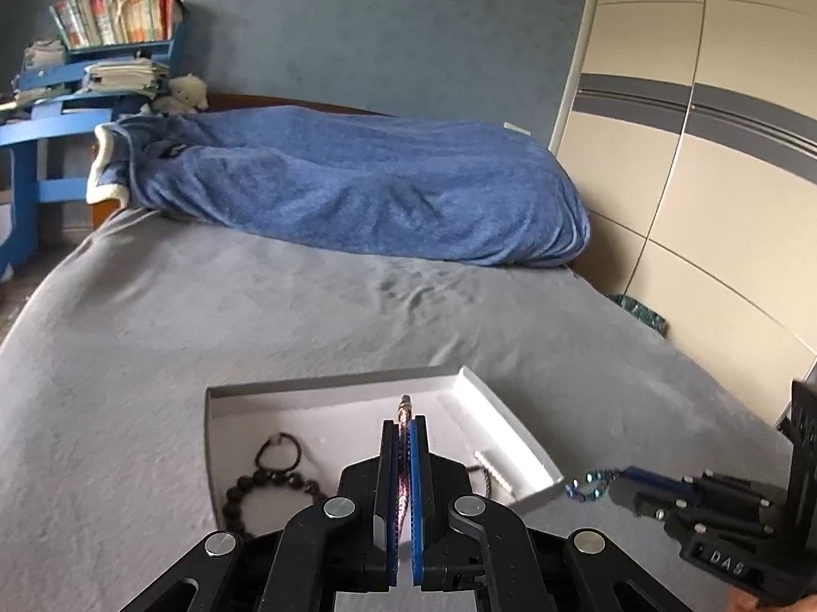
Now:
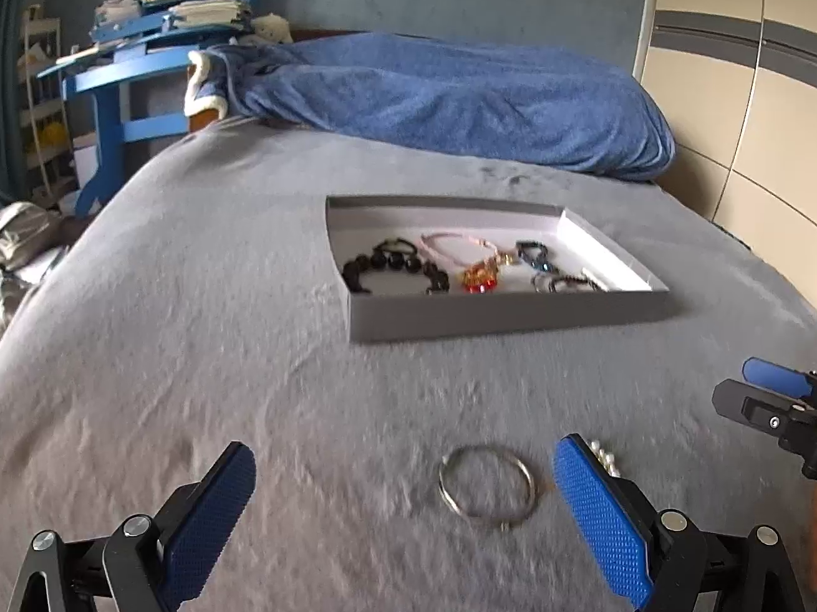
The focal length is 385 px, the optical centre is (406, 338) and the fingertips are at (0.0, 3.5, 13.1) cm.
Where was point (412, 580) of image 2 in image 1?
out of view
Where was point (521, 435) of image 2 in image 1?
out of view
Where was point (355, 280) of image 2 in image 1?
[238, 509]
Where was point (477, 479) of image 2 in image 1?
out of view
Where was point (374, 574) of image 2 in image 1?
out of view
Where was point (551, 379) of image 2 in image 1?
[429, 610]
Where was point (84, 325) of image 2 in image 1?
[4, 550]
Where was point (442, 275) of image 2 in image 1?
[323, 499]
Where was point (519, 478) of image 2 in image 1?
out of view
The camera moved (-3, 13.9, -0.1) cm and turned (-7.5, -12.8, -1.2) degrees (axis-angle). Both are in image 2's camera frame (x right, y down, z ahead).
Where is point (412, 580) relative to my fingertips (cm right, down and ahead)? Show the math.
Match in image 1: out of view, so can't triangulate
Estimated depth ~ 13.3 cm
Right of the camera ~ 0.2 cm
Down from the camera ~ 9.8 cm
From the fingertips = (right, down, depth) - fingertips = (0.2, 9.8, 13.3) - (0.0, 3.5, 13.1) = (0.2, 6.3, 0.2) cm
Between the fingers? no
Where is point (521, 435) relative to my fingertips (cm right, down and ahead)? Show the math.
Match in image 1: out of view, so can't triangulate
Estimated depth ~ 20.2 cm
Right of the camera ~ 6.4 cm
Down from the camera ~ 5.4 cm
From the fingertips = (right, down, depth) - fingertips = (6.4, 5.4, 20.2) - (0.0, 3.5, 13.1) = (6.4, 1.9, 7.1) cm
Between the fingers? no
